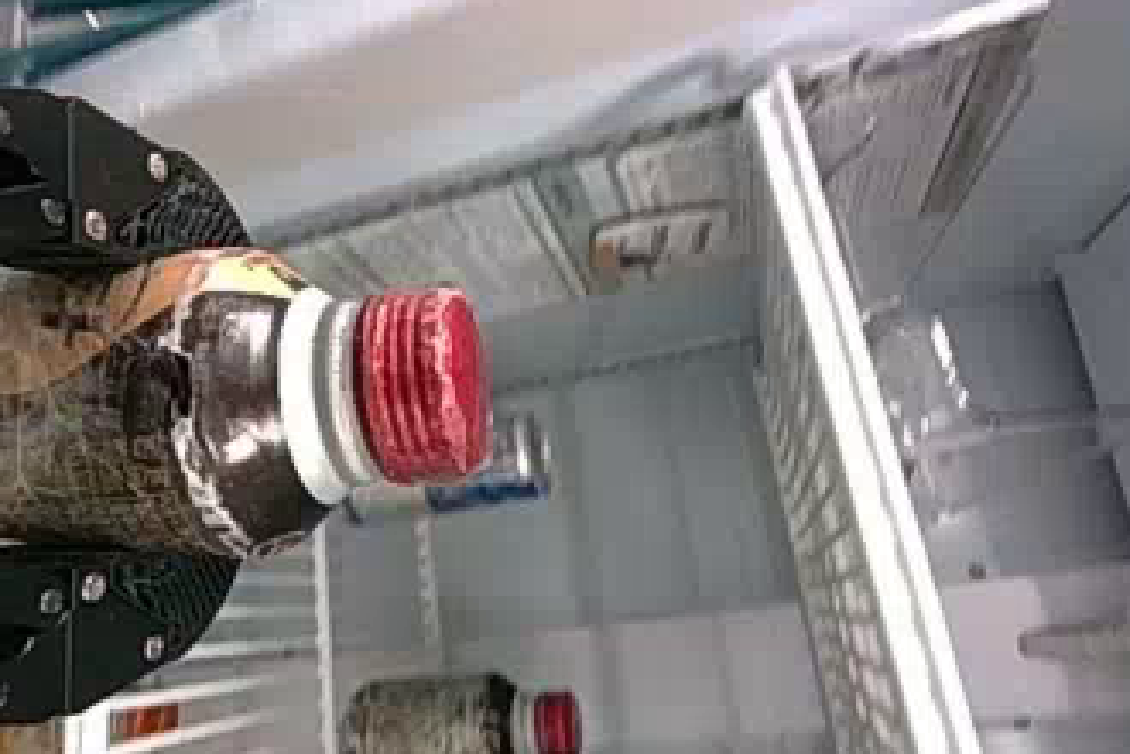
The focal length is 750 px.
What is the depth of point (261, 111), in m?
0.277
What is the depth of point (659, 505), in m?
0.568
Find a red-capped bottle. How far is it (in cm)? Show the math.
Pixel: (162, 406)
Endpoints: (179, 255), (179, 550)
Apparent size = 550 - 255 = 295 px
Real size ≈ 5.4 cm
Distance = focal length · real size / apparent size = 750 · 5.4 / 295 = 13.7 cm
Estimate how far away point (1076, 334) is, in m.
0.492
